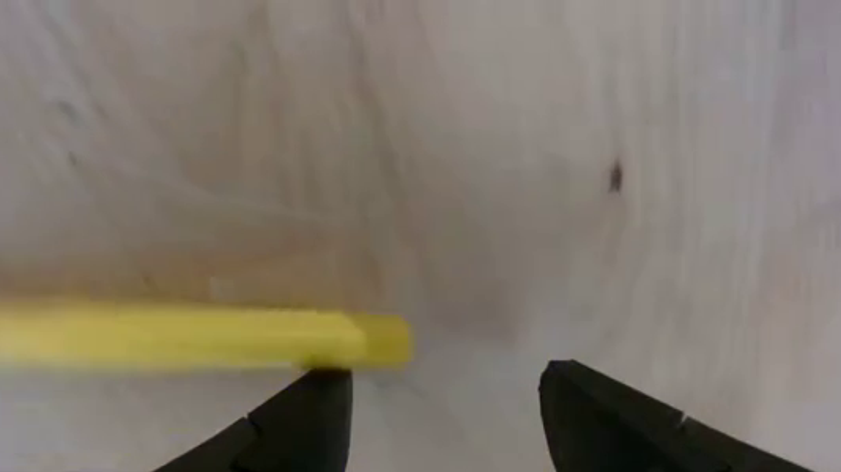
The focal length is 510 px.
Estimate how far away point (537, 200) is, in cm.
10.7
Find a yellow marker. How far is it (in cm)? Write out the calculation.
Pixel: (51, 332)
Opposite edges: (148, 367), (150, 304)
Size in the image = sqrt((150 - 148)^2 + (367 - 304)^2) = 63 px
Actual size: about 1.2 cm
Distance from the camera = focal length * actual size / size in the image = 510 * 1.2 / 63 = 9.7 cm
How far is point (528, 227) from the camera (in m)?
0.109
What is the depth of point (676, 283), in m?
0.122
